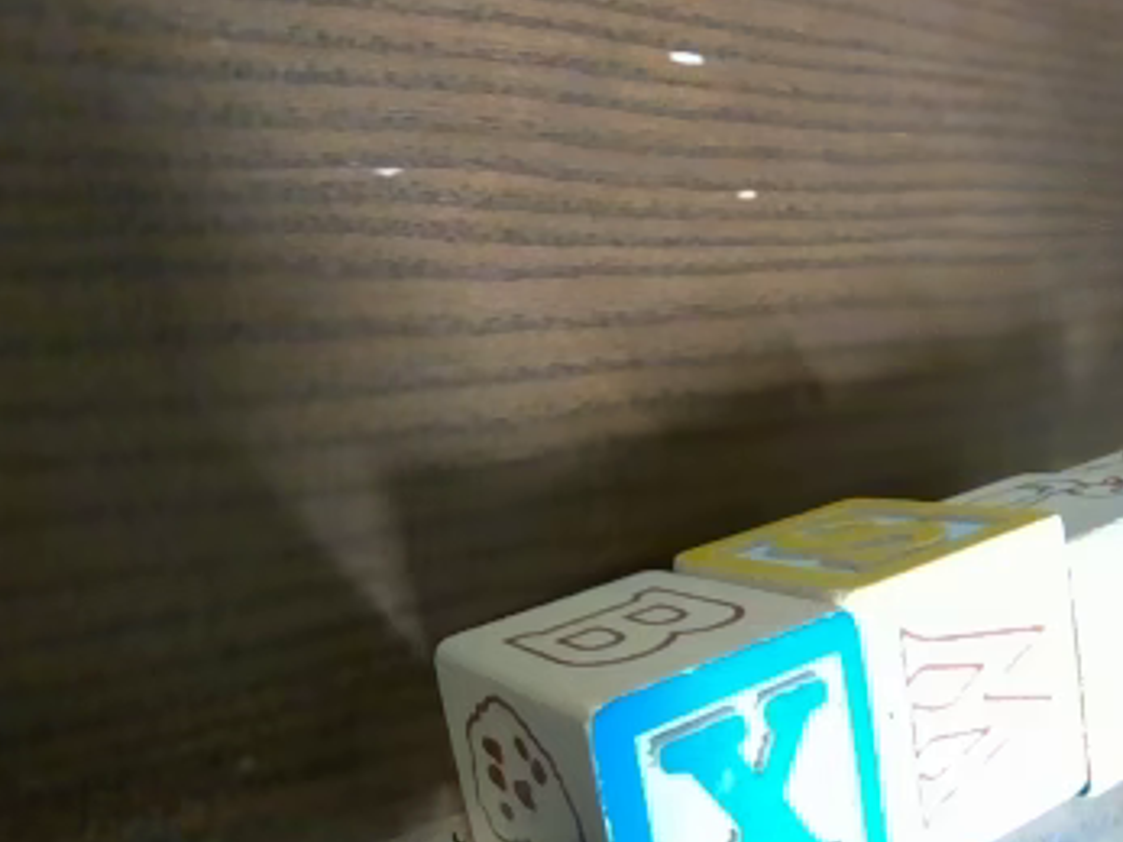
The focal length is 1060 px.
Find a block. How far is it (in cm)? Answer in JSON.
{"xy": [655, 701], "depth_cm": 8.4}
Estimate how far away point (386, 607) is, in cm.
10.5
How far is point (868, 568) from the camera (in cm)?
10.2
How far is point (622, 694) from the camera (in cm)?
8.3
